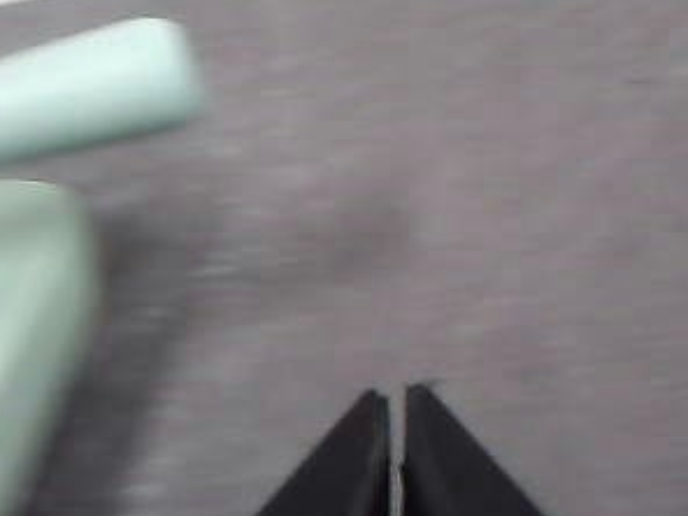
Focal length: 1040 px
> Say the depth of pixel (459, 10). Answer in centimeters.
55.1 cm
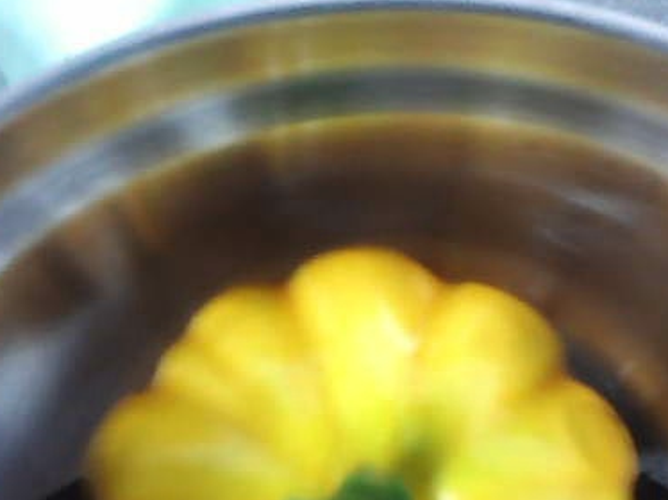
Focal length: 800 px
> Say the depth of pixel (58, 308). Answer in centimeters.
11.0 cm
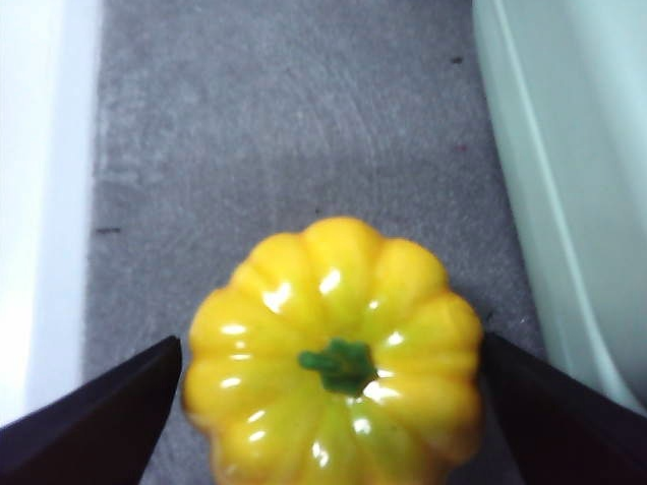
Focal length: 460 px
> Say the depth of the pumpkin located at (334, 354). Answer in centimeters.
10.4 cm
